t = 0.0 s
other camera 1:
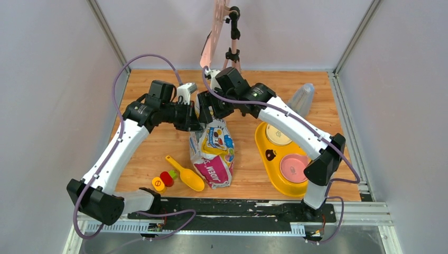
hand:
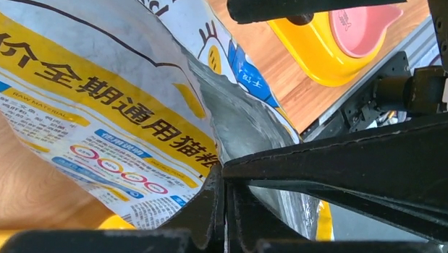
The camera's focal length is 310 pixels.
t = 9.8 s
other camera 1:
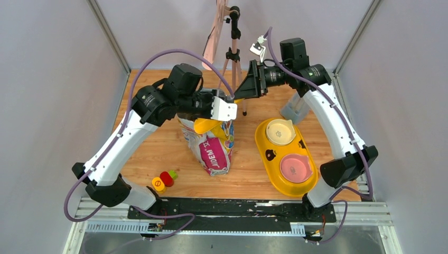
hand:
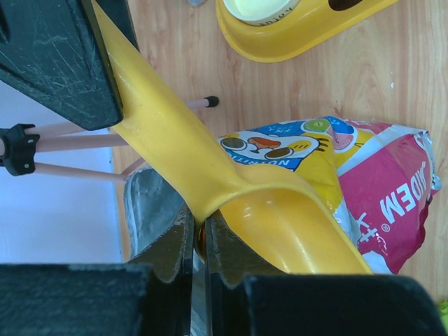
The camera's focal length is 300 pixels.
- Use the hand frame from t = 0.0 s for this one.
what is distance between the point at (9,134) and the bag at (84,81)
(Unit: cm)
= 22.7
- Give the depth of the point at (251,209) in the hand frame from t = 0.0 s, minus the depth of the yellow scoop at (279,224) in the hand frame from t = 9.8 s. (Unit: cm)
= -5.7
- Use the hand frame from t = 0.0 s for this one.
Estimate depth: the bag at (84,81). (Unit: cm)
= 13.0
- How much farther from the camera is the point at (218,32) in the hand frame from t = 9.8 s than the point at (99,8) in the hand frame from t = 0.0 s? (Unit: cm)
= 41.3
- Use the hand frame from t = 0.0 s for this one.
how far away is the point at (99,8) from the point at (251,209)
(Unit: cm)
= 8.5
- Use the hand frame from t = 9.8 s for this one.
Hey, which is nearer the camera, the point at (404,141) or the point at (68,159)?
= point at (404,141)
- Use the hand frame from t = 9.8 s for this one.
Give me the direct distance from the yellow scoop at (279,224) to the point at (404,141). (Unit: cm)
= 25.8
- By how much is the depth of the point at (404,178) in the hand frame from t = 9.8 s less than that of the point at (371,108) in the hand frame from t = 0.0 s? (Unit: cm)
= 26.8
